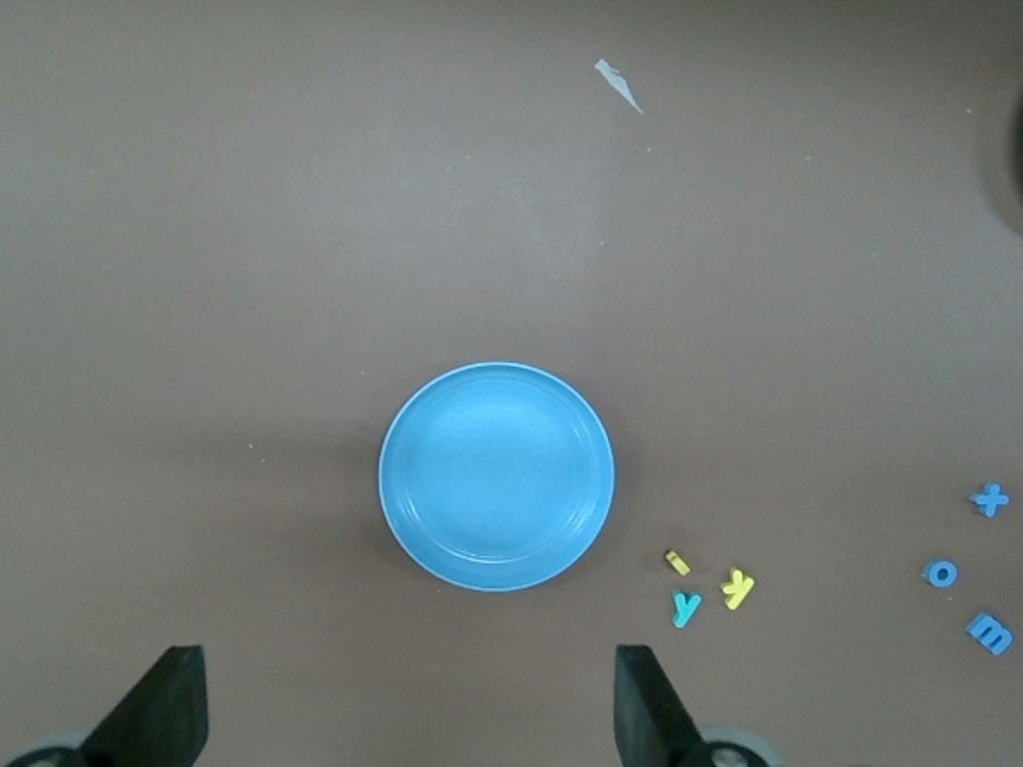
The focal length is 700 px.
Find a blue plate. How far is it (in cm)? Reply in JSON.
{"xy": [496, 462], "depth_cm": 60.0}
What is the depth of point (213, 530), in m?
0.61
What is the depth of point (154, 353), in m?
0.59
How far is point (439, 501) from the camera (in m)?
0.60
